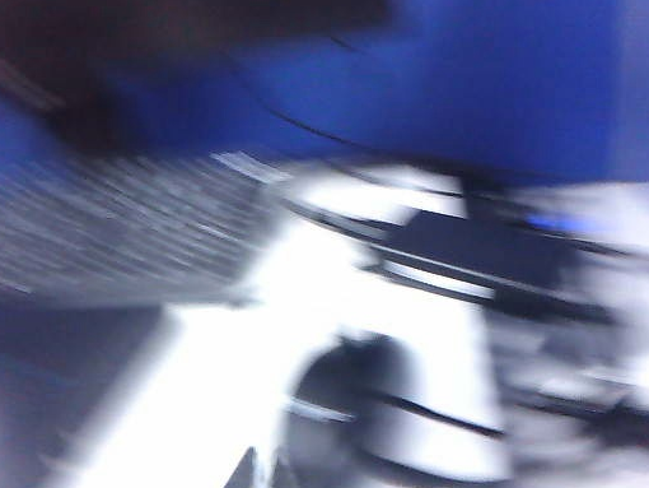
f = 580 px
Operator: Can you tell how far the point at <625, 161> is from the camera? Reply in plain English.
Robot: The range from the camera to the point at <625, 161> is 56 centimeters.
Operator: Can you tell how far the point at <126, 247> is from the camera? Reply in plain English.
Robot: The range from the camera to the point at <126, 247> is 42 centimeters.
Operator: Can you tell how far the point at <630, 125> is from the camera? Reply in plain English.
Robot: The range from the camera to the point at <630, 125> is 54 centimeters.
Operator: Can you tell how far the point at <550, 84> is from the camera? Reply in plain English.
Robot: The range from the camera to the point at <550, 84> is 54 centimeters.
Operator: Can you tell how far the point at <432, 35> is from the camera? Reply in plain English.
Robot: The range from the camera to the point at <432, 35> is 53 centimeters.
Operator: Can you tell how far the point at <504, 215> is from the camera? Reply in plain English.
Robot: The range from the camera to the point at <504, 215> is 46 centimeters.
